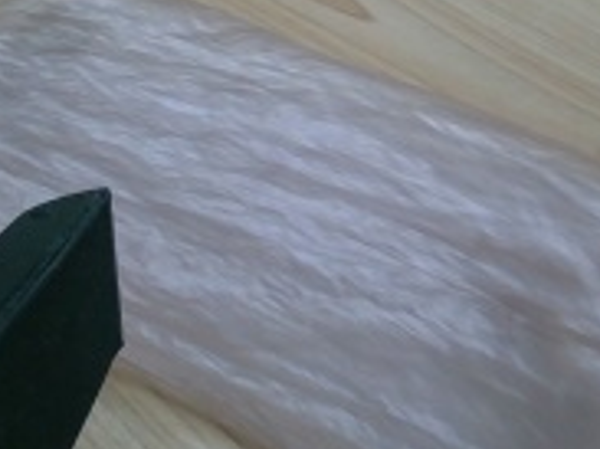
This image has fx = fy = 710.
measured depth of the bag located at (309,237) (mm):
142
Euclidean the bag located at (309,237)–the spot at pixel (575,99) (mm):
70
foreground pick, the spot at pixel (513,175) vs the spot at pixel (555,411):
spot at pixel (555,411)
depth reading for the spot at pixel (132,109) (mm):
158
